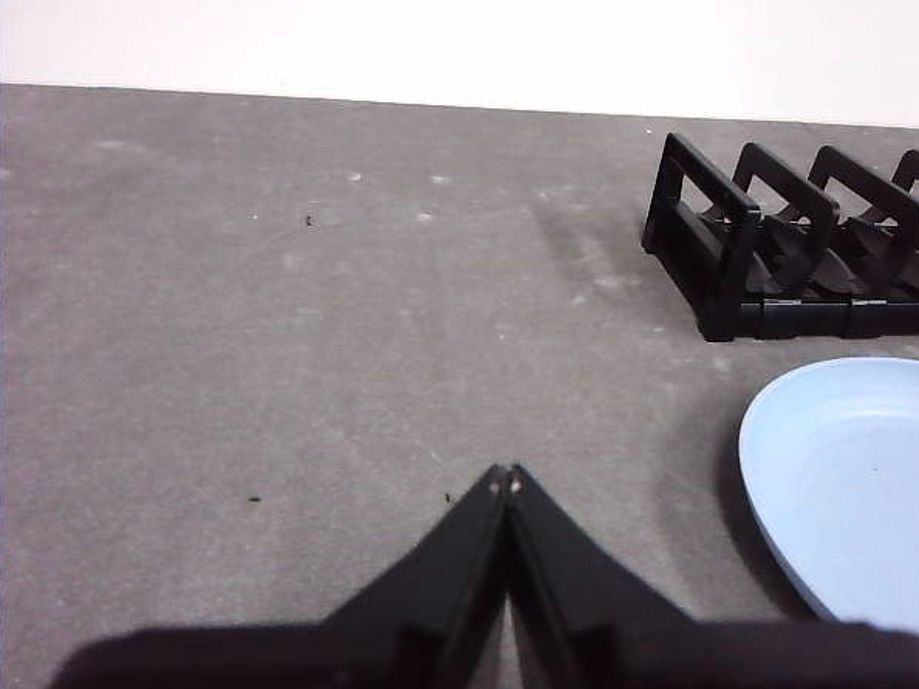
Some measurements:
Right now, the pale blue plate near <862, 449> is 25 centimetres from the gripper tips.
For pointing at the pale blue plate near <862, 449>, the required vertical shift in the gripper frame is down.
